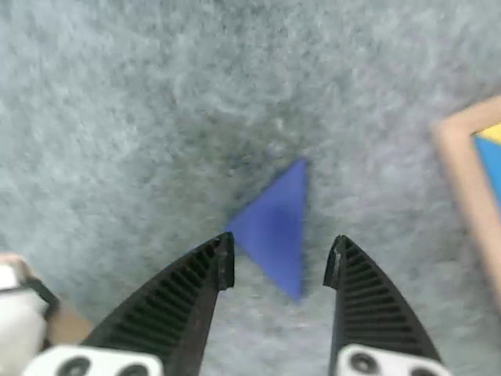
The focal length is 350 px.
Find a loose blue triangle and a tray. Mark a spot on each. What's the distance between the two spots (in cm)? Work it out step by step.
Loose blue triangle: pixel (275, 223), depth ≈ 17.0 cm
Tray: pixel (462, 168), depth ≈ 16.4 cm
Difference in the image plane ≈ 8.9 cm
Depth difference = 17.0 - 16.4 = 0.6 cm
Straight-line distance = sqrt(difference in the image plane^2 + depth difference^2) = sqrt(8.9^2 + 0.6^2) = 8.9 cm
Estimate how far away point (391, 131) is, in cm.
17.0
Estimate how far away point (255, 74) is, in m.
0.17
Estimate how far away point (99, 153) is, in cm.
17.9
